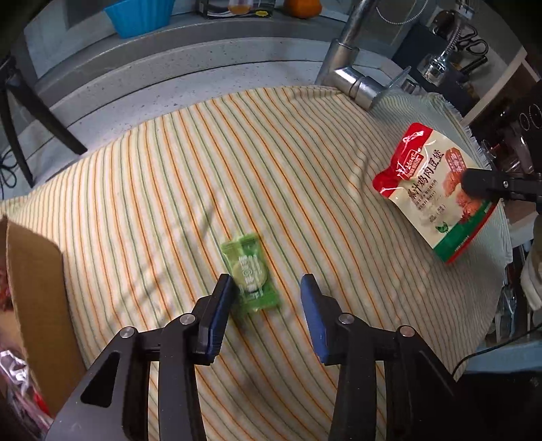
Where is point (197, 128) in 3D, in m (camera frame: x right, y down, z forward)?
(-0.062, -0.086, 0.164)

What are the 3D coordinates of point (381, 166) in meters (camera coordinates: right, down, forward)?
(0.116, -0.060, 0.183)

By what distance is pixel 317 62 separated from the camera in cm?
31.6

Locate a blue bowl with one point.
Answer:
(142, 17)

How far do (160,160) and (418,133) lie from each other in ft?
0.67

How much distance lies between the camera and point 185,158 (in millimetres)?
150

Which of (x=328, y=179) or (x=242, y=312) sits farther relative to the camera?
(x=328, y=179)

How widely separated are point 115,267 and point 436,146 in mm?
242

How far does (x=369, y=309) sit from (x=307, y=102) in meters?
0.21

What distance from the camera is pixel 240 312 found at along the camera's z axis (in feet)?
0.39

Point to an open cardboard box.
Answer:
(34, 271)

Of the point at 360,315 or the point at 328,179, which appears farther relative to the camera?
the point at 328,179

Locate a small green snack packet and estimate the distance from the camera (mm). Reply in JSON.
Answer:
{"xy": [250, 271], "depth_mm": 128}

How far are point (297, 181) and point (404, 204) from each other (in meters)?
0.09

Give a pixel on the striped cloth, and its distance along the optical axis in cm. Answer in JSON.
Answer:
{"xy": [203, 152], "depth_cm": 15.4}

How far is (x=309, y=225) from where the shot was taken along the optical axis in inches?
5.71

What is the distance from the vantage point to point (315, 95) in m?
0.21

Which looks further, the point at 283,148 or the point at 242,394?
the point at 283,148

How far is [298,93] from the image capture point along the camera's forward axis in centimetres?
19.7

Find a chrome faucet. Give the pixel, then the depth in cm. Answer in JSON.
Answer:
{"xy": [352, 78], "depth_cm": 18.9}

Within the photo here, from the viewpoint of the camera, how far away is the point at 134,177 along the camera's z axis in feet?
0.45

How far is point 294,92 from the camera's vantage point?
0.646 ft
